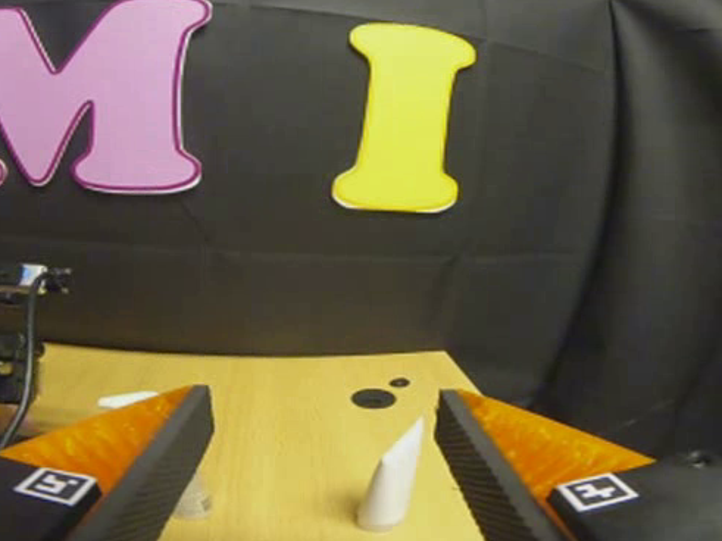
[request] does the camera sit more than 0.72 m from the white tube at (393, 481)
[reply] no
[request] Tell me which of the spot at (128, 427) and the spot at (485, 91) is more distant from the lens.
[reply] spot at (485, 91)
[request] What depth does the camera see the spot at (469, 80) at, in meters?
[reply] 0.565
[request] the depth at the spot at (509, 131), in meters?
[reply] 0.603
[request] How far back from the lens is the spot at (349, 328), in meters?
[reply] 0.636
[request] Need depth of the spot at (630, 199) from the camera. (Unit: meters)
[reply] 0.644
